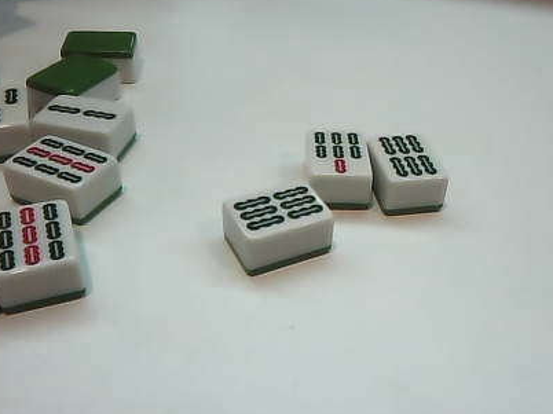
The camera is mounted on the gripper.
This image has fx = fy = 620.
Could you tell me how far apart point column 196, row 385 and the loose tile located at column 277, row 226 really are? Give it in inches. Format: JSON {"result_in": 3.1}
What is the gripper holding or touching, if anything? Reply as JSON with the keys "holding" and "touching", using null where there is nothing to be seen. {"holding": null, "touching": null}
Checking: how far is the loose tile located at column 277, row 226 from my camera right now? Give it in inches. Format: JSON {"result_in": 11.0}
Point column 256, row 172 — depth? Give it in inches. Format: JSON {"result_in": 13.9}
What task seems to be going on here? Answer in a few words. Sorting or arranging mahjong tiles
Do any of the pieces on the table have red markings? Yes, some of the pieces have red markings.
